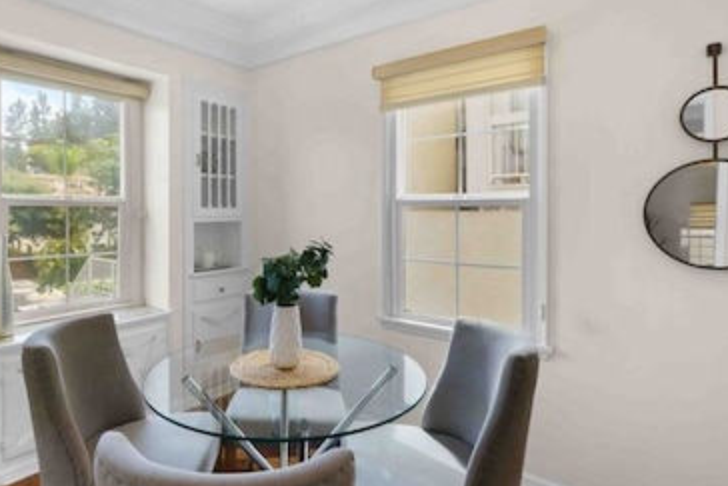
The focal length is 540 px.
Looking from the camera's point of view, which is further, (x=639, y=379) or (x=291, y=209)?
(x=291, y=209)

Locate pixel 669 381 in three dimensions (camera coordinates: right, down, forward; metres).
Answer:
(1.20, 0.54, 2.34)

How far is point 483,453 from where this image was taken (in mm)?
1627

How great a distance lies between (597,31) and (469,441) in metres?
1.79

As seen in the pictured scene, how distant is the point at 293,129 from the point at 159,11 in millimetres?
1079

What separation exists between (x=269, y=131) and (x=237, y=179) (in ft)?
1.33

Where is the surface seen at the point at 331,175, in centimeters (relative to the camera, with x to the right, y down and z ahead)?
(-22, -43, 331)

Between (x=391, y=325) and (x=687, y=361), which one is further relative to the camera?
(x=391, y=325)

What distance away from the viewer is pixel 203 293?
3.45 meters

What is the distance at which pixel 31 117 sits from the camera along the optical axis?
8.92ft

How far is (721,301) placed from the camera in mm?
2217

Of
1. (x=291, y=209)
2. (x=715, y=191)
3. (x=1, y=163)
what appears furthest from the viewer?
(x=291, y=209)

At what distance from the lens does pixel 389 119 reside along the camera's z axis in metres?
3.05

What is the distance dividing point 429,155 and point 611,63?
992mm

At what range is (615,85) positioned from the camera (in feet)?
7.77

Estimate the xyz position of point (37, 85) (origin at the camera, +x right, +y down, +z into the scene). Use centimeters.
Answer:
(-181, -88, 273)

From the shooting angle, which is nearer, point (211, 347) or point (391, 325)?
point (211, 347)

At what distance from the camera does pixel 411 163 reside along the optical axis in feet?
10.1

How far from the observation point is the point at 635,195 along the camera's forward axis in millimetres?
2355

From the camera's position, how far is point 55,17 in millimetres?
2548

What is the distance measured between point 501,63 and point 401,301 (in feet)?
4.53

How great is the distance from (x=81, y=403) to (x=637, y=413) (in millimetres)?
2239

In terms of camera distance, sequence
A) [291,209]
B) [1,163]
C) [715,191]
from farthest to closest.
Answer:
1. [291,209]
2. [1,163]
3. [715,191]
